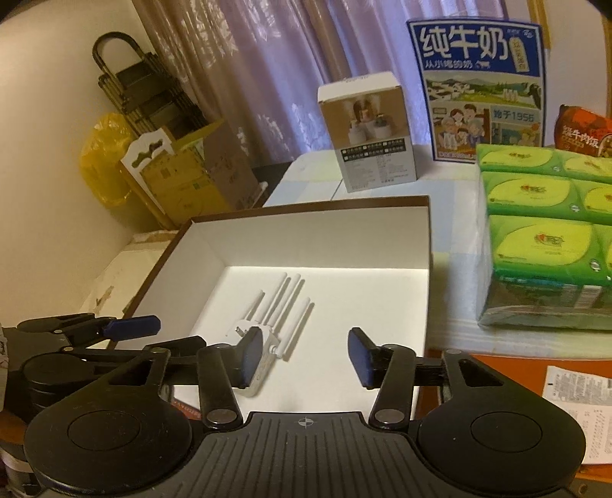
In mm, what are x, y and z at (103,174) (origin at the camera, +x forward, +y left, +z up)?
(1109, 999, 444)

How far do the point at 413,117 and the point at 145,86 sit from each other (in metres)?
1.558

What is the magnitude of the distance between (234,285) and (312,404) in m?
0.238

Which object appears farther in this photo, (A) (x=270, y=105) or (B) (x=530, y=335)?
(A) (x=270, y=105)

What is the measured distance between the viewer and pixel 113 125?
3.602 ft

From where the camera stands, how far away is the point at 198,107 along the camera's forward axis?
1.605 meters

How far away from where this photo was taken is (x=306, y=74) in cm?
124.3

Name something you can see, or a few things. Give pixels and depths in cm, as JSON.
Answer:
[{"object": "box", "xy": [306, 230], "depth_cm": 36.0}]

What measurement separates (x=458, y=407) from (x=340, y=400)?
0.250 metres

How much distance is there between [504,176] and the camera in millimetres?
276

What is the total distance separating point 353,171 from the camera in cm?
48.1

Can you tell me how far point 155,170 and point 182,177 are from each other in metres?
0.164

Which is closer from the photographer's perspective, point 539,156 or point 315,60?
point 539,156

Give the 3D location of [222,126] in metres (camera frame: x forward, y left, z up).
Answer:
(1.062, 0.349, 0.575)

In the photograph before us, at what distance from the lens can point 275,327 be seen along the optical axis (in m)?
0.369

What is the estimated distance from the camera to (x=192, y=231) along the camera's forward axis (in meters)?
0.419

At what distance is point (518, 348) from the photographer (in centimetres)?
23.9

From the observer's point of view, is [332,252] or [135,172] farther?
[135,172]
